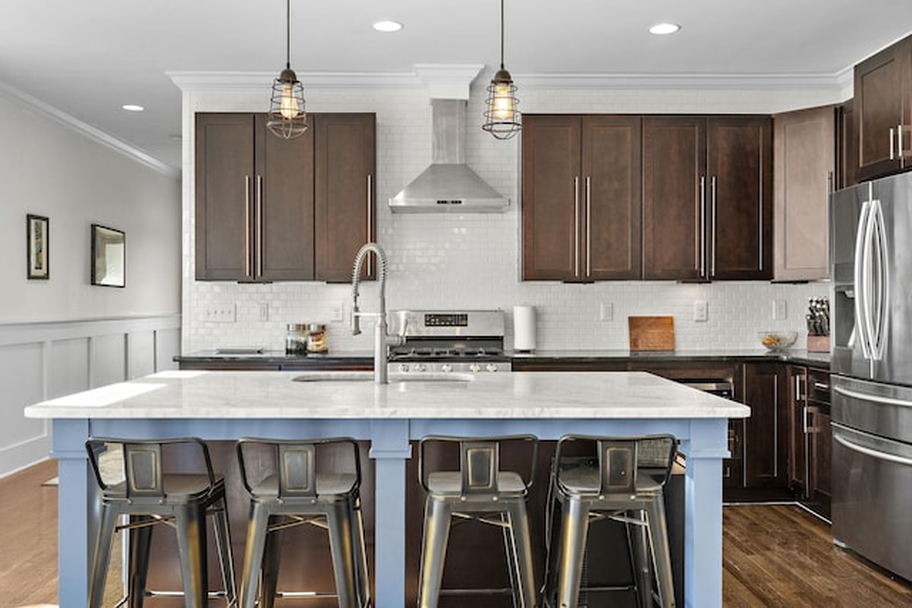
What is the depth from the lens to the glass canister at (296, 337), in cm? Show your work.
Edges: (296, 323), (296, 355)
Physical size parallel to the image plane ~ 21.1 cm
Size in pixels = 355 - 323 = 32 px
Focal length ~ 820 px
Depth = focal length * physical size / size in pixels = 820 * 21.1 / 32 = 540.7 cm
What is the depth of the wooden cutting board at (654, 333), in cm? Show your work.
Edges: (628, 333), (675, 333)
Physical size parallel to the image plane ~ 32.4 cm
Size in pixels = 675 - 628 = 47 px
Depth = focal length * physical size / size in pixels = 820 * 32.4 / 47 = 565.3 cm
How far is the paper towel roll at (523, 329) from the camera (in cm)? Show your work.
Edges: (524, 305), (524, 352)
Physical size parallel to the image plane ~ 31.7 cm
Size in pixels = 352 - 305 = 47 px
Depth = focal length * physical size / size in pixels = 820 * 31.7 / 47 = 553.1 cm
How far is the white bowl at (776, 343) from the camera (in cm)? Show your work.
Edges: (760, 340), (797, 340)
Physical size parallel to the image plane ~ 24.7 cm
Size in pixels = 797 - 760 = 37 px
Depth = focal length * physical size / size in pixels = 820 * 24.7 / 37 = 547.4 cm
